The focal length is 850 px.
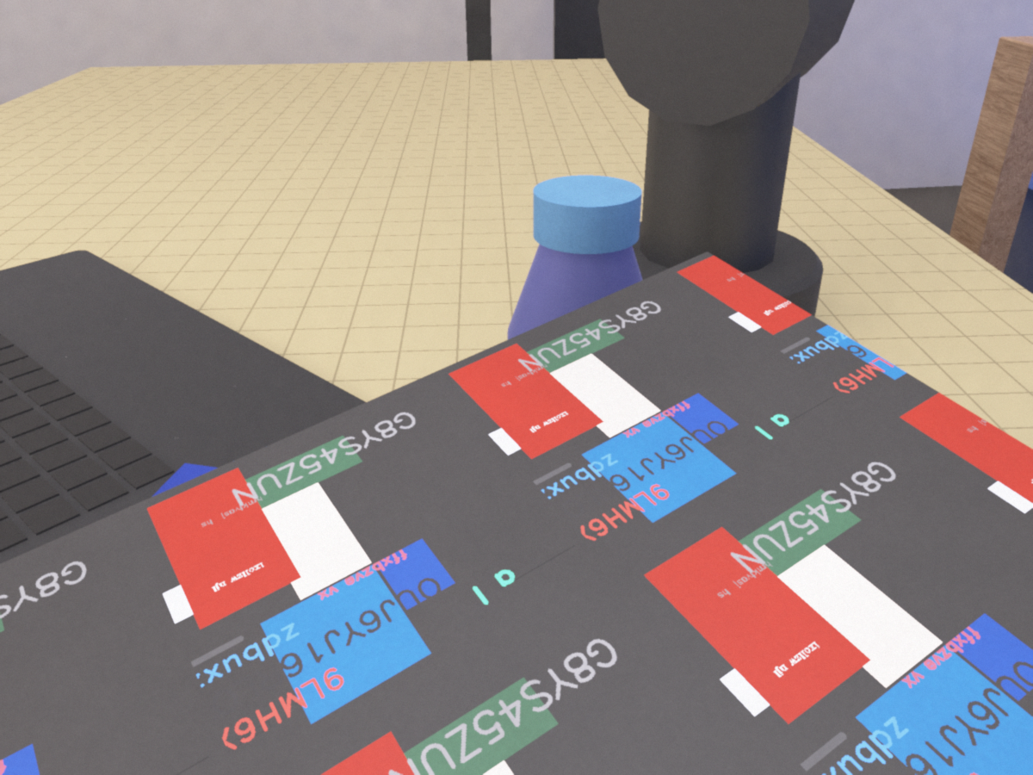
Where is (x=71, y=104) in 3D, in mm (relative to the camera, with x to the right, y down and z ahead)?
(-555, -352, 1059)

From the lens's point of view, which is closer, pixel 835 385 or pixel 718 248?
pixel 835 385

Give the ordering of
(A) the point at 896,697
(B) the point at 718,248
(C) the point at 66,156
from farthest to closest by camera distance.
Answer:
(C) the point at 66,156 → (B) the point at 718,248 → (A) the point at 896,697

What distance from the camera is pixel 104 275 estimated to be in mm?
533

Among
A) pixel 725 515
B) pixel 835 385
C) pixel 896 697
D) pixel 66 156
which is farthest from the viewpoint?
pixel 66 156

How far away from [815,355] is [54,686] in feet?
0.450

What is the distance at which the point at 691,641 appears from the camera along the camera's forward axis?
0.385 ft

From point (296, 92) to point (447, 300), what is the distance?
720 millimetres

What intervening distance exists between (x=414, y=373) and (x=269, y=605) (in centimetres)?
32.0

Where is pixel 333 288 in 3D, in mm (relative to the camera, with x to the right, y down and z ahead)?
(-117, -63, 542)

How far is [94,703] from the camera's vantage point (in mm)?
114

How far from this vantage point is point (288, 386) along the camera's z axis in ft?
1.335

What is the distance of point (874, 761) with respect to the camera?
0.104 metres

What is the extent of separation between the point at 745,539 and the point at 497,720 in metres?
0.047

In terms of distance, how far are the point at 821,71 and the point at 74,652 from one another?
11.707 feet

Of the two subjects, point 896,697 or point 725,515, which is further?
point 725,515

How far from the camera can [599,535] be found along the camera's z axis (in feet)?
0.433

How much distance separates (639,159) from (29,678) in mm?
756

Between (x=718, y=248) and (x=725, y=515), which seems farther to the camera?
(x=718, y=248)

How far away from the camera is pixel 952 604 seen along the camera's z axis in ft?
0.393

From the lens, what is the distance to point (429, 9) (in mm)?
2957

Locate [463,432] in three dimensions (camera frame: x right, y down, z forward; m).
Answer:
(-0.009, 0.008, 0.151)

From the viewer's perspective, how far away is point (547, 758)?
0.347 ft
